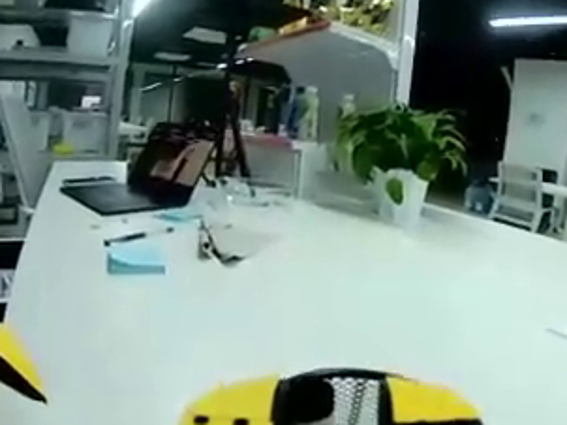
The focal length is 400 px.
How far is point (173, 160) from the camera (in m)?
0.98
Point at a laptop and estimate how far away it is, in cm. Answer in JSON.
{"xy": [169, 166], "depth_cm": 97.3}
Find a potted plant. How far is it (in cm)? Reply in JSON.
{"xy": [395, 147], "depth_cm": 95.0}
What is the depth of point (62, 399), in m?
0.21
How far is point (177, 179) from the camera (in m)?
0.93
